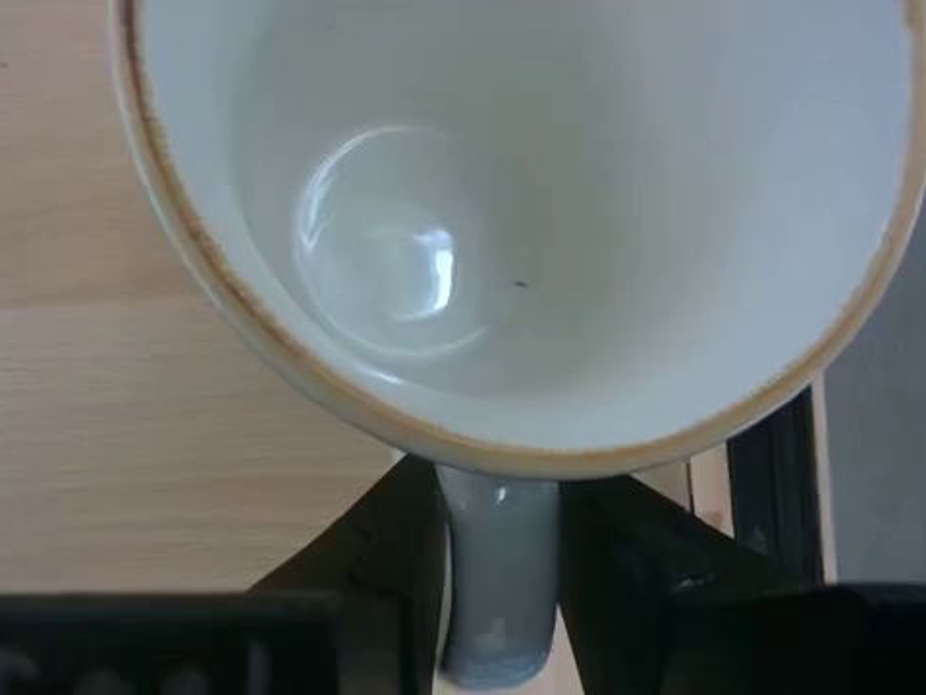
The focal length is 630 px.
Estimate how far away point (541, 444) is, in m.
0.065
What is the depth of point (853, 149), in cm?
8.1
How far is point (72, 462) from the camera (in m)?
0.169
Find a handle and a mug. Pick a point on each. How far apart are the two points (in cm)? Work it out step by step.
Handle: at (498, 508), depth ≈ 8.5 cm
Mug: at (537, 213), depth ≈ 12.6 cm
Difference in the image plane ≈ 5.0 cm
Depth difference = 12.6 - 8.5 = 4.1 cm
Straight-line distance = √(difference in the image plane² + depth difference²) = √(5.0² + 4.1²) = 6.5 cm
